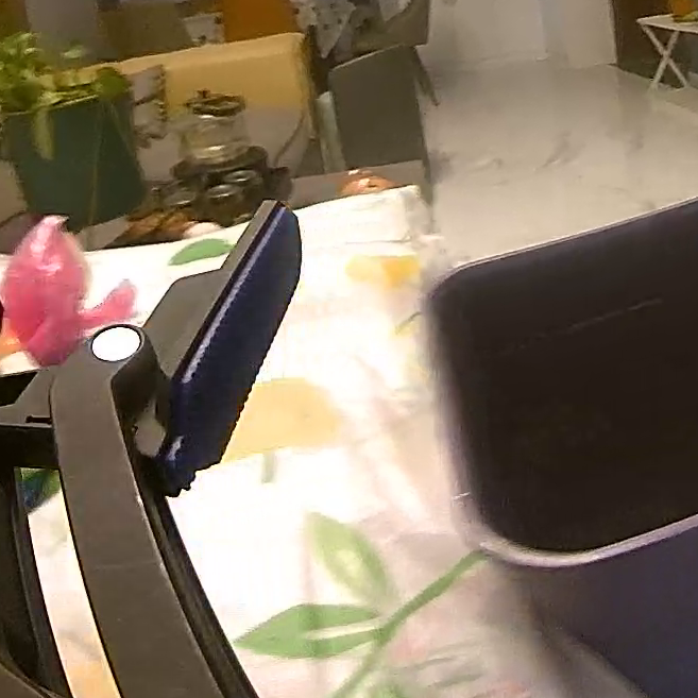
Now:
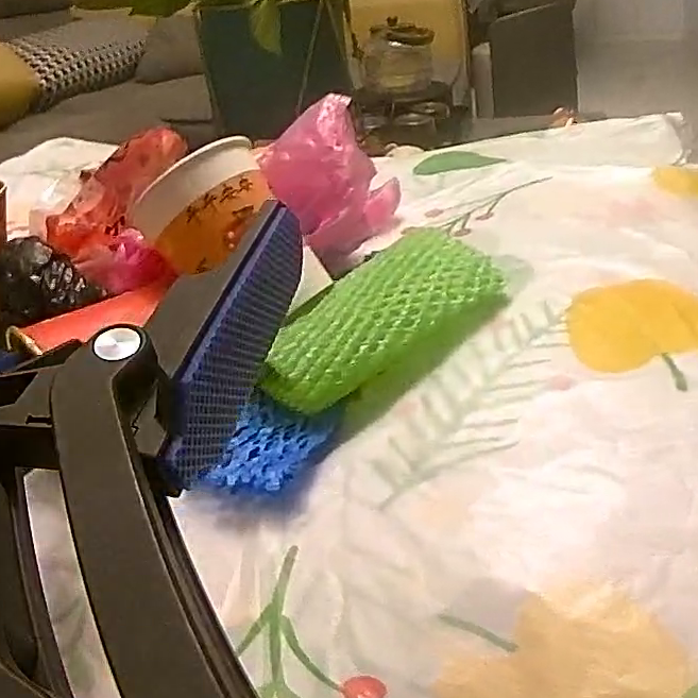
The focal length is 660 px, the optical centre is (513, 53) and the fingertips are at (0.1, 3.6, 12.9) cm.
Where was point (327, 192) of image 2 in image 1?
[38, 306]
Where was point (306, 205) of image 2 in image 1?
[33, 314]
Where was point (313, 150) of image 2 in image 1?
[28, 270]
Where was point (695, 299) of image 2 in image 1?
[323, 397]
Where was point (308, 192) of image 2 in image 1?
[27, 305]
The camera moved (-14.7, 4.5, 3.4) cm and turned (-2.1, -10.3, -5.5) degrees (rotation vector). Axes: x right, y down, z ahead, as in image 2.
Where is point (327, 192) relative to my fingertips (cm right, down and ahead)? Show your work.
Match in image 1: (38, 306)
Lens distortion: too large to triangulate
Depth by eye ≈ 33.4 cm
Right of the camera ≈ -9.9 cm
Down from the camera ≈ 7.4 cm
From the fingertips = (right, down, depth) - fingertips = (-9.9, 7.4, 33.4) - (0.1, 3.6, 12.9) = (-10.0, 3.8, 20.5) cm
Would closing now pinch that exact spot? no
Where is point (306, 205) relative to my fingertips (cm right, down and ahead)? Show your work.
Match in image 1: (33, 314)
Lens distortion: too large to triangulate
Depth by eye ≈ 33.0 cm
Right of the camera ≈ -11.0 cm
Down from the camera ≈ 8.1 cm
From the fingertips = (right, down, depth) - fingertips = (-11.0, 8.1, 33.0) - (0.1, 3.6, 12.9) = (-11.1, 4.5, 20.1) cm
Would closing now pinch that exact spot? no
